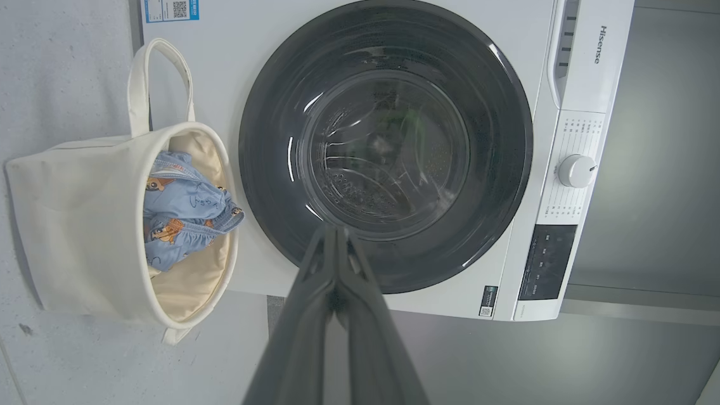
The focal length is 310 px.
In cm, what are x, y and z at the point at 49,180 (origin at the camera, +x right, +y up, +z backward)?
(-37.2, 2.6, -34.6)

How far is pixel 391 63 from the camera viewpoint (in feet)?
1.71

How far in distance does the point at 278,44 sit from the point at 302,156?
194 millimetres

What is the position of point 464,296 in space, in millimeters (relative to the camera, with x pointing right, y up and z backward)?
(204, -185, -626)

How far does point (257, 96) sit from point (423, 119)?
0.28 meters

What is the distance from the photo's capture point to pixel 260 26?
51.5 centimetres

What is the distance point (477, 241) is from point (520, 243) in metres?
0.11

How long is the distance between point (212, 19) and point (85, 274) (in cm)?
44.2

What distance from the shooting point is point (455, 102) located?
20.69 inches

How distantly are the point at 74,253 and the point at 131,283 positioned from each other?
3.42 inches

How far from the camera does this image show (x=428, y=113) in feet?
1.80

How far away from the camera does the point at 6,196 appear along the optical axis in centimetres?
35.4

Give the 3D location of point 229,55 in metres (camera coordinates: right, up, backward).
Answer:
(-0.229, 0.257, -0.532)

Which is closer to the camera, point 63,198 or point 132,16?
point 63,198

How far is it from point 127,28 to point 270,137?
33.4cm

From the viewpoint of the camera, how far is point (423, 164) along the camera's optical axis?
0.57 meters

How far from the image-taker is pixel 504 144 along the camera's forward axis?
513 millimetres

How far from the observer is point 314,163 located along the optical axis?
0.58 meters

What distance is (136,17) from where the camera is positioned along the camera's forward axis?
530 millimetres

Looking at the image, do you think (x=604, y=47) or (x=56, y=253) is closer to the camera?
(x=56, y=253)

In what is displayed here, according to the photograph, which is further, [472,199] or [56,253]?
[472,199]
